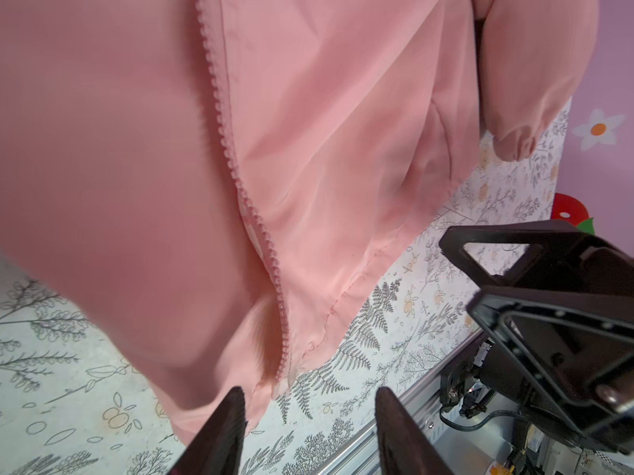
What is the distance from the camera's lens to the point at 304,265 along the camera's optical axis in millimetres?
163

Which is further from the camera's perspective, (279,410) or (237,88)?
(279,410)

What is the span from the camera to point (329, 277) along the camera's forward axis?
0.602ft

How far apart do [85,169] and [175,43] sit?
0.06 m

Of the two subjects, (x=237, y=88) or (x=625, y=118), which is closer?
(x=237, y=88)

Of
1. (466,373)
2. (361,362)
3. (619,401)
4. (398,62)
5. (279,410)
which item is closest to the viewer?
(619,401)

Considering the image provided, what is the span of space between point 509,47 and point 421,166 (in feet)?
0.38

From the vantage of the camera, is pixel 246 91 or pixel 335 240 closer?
pixel 246 91

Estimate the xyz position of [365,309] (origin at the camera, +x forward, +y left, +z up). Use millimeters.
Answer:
(240, -44, -62)

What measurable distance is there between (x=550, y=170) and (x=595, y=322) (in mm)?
453

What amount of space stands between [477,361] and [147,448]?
42.6 centimetres

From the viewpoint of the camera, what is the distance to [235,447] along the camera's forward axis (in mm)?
78

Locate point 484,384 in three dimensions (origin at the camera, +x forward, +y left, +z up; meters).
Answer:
(0.387, -0.246, -0.203)

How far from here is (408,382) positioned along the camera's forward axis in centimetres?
30.9

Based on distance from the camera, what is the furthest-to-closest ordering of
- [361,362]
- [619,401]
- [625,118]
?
1. [625,118]
2. [361,362]
3. [619,401]

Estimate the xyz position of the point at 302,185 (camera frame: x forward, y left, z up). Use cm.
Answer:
(14.7, 0.8, 2.6)

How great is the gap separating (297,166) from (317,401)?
189 mm

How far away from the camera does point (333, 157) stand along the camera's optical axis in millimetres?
169

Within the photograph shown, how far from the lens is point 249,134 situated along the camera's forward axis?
12.2 cm

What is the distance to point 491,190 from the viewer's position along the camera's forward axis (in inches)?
13.37

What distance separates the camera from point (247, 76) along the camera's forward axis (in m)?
0.12

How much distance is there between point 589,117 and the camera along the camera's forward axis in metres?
0.48

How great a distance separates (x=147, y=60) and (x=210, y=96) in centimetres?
2.2
